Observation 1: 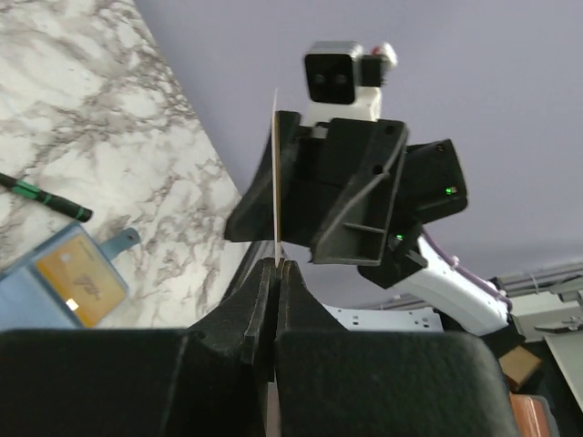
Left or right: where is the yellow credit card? left
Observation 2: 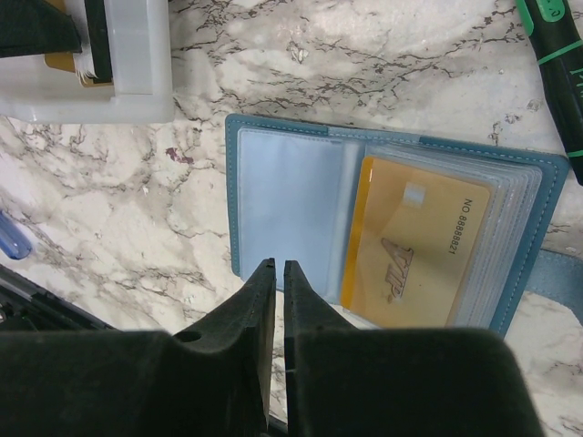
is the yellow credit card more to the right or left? right
